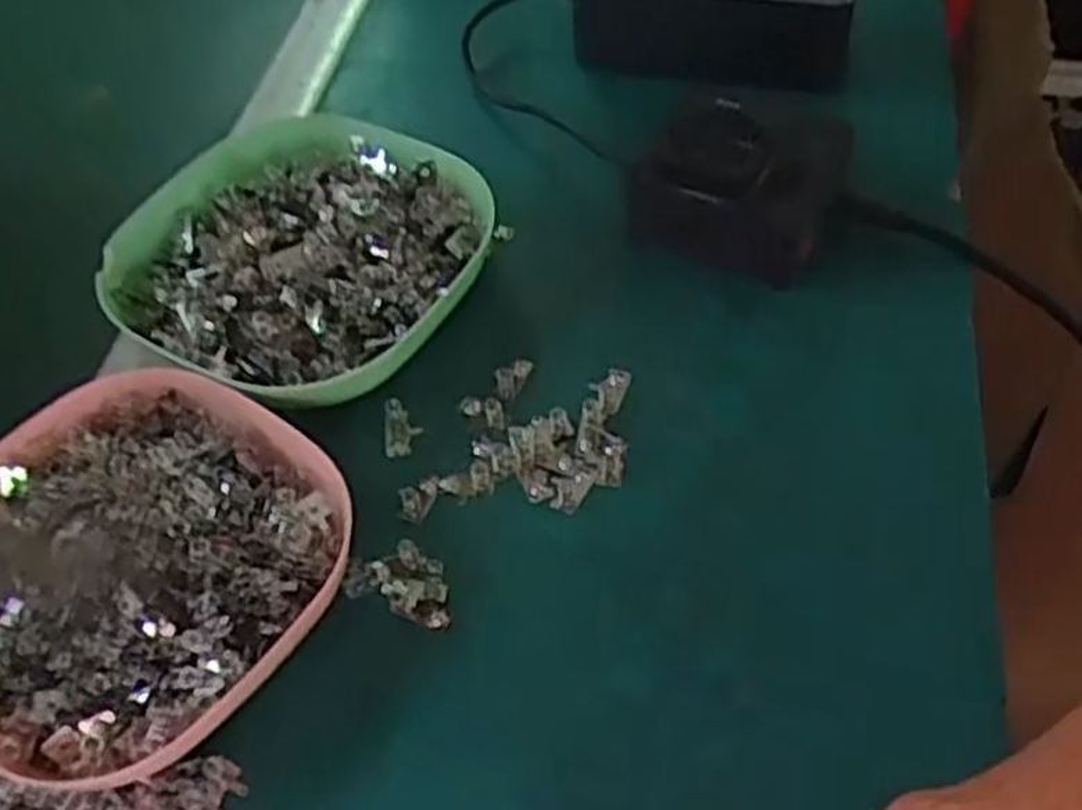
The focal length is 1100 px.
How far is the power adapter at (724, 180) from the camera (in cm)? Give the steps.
Opposite edges: (629, 165), (825, 228)
Real size ≈ 8.3 cm
Size in the image = √((825 - 629)² + (228 - 165)²) = 206 px
Distance = focal length · real size / size in the image = 1100 · 8.3 / 206 = 44.3 cm
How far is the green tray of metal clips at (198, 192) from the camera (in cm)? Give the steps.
Opposite edges: (100, 258), (486, 258)
Real size ≈ 15.8 cm
Size in the image = 486 - 100 = 386 px
Distance = focal length · real size / size in the image = 1100 · 15.8 / 386 = 45.0 cm
